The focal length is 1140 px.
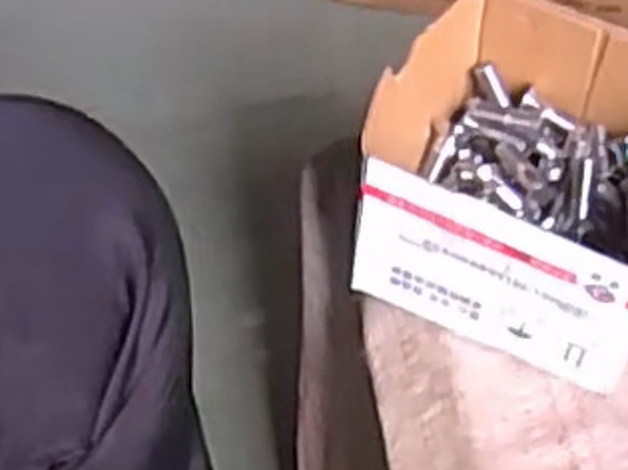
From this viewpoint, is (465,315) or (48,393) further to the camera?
(465,315)

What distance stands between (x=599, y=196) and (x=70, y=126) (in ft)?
0.799

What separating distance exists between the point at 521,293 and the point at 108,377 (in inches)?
6.57

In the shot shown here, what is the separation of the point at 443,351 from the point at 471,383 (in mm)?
22

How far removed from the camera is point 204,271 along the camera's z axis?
0.941 meters

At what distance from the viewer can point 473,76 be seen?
0.579 meters

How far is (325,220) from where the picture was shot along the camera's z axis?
0.629 meters

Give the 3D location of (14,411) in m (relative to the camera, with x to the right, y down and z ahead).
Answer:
(-0.102, 0.061, 0.411)

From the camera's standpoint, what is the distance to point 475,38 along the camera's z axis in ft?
1.863

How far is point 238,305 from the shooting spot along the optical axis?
3.023 feet

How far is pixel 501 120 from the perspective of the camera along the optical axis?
55.4 cm

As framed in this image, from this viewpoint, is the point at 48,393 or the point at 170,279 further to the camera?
the point at 170,279

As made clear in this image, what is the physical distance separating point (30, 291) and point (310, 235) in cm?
25.2

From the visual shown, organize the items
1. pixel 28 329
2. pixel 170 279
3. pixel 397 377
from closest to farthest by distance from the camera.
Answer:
pixel 28 329 < pixel 170 279 < pixel 397 377

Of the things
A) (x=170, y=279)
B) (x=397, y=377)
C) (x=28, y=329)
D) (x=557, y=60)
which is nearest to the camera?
(x=28, y=329)

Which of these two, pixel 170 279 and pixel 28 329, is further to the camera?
pixel 170 279

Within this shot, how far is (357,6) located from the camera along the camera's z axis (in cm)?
117.4

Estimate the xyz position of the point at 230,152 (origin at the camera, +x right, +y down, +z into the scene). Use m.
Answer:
(-0.072, -0.073, 1.030)

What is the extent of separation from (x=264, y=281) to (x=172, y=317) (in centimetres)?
47.0

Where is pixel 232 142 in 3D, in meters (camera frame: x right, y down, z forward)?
(-0.071, -0.083, 1.039)

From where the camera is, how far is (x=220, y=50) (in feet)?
3.682

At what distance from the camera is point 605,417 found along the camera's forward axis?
0.483 metres

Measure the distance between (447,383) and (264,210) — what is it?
49.9cm
